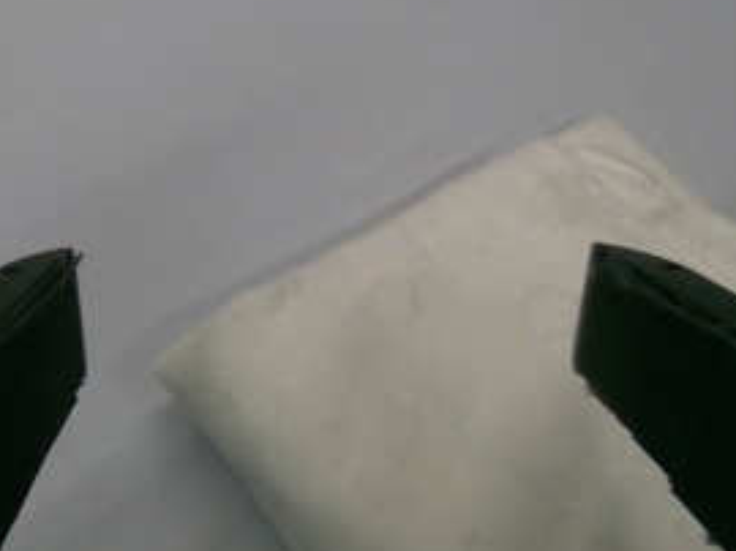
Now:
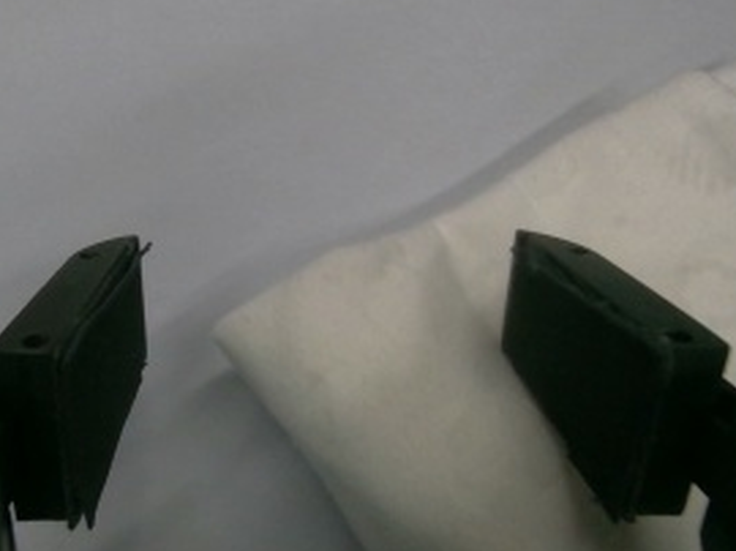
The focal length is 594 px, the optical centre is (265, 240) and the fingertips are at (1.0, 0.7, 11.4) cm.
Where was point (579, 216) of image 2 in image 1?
[454, 248]
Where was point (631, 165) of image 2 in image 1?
[493, 208]
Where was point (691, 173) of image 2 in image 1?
[538, 215]
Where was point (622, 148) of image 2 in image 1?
[487, 196]
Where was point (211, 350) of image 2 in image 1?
[153, 384]
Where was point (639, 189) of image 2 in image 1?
[499, 227]
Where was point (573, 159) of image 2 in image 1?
[450, 203]
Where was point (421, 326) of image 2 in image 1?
[318, 349]
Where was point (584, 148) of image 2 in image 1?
[458, 195]
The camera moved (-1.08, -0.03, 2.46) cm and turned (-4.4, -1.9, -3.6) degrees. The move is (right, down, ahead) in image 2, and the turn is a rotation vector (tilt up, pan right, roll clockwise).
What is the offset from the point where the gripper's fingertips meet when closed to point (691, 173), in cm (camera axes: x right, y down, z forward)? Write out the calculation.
Same point in image 1: (538, 215)
Lens distortion: small
With the camera's turn undone = (538, 215) rotated by (4.4, 1.9, 3.6) degrees = (566, 187)
Parallax in x = 566 - 691 = -125 px
Pixels from centre = 566 - 265 = 301 px
Depth = (focal length * move right - pixels from centre * move ahead) / parallax = (594 * (-1.08) - 301 * 2.46) / (-125) = (-641.52 - 740.46) / (-125) = -1381.98 / (-125) = 11.1 cm
Right of the camera = (x - centre x) * depth / focal length = (691 - 265) * 11.1 / 594 = 8.0 cm
Down from the camera = (y - centre y) * depth / focal length = (173 - 240) * 11.1 / 594 = -1.3 cm
Offset = (right, down, depth) - fingertips = (8.0, -1.3, 11.1) - (1.0, 0.7, 11.4) = (7.0, -2.0, -0.3) cm
Would the fingertips close on that exact spot? no
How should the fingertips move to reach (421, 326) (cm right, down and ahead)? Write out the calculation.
Same point in image 1: (318, 349)
Lens distortion: small
With the camera's turn undone = (318, 349) rotated by (4.4, 1.9, 3.6) degrees = (332, 306)
Parallax in x = 332 - 421 = -89 px
Pixels from centre = 332 - 265 = 67 px
Depth = (focal length * move right - pixels from centre * move ahead) / parallax = (594 * (-1.08) - 67 * 2.46) / (-89) = (-641.52 - 164.82) / (-89) = -806.34 / (-89) = 9.1 cm
Right of the camera = (x - centre x) * depth / focal length = (421 - 265) * 9.1 / 594 = 2.4 cm
Down from the camera = (y - centre y) * depth / focal length = (326 - 240) * 9.1 / 594 = 1.3 cm
Offset = (right, down, depth) - fingertips = (2.4, 1.3, 9.1) - (1.0, 0.7, 11.4) = (1.4, 0.6, -2.3) cm
Would the fingertips close on that exact spot? yes
